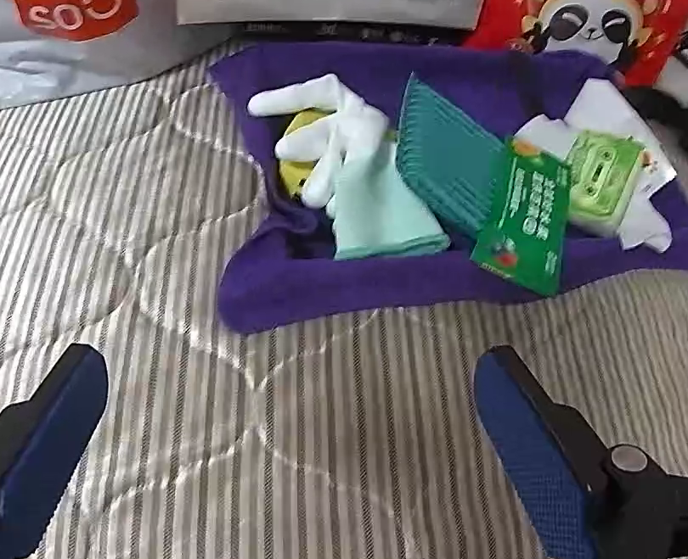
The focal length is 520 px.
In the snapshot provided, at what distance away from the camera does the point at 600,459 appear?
0.079 metres

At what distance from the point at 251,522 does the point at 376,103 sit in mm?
316

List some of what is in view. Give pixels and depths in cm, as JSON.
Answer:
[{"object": "purple cloth", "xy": [367, 284], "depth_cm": 28.6}, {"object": "white glove", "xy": [341, 123], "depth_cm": 30.6}, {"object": "dark teal ribbed cloth", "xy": [448, 157], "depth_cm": 30.2}]

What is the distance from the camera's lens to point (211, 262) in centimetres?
30.7

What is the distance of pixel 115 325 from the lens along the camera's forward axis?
10.87 inches

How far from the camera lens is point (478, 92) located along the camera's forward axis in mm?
423

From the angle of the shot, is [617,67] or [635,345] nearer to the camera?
[635,345]

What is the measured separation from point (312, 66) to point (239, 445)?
11.11 inches

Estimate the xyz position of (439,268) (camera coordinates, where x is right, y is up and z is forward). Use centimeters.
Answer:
(5.3, 0.5, 28.9)

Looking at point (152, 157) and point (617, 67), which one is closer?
point (152, 157)

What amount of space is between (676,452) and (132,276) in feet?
1.197

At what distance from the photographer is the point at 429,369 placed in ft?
0.958

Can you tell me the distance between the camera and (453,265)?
290 mm

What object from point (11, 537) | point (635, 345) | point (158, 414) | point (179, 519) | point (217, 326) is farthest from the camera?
point (635, 345)

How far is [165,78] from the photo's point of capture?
1.284 ft

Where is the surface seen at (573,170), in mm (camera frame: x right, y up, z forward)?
(170, 75, 350)

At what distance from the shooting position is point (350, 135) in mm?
299

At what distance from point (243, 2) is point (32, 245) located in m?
0.222
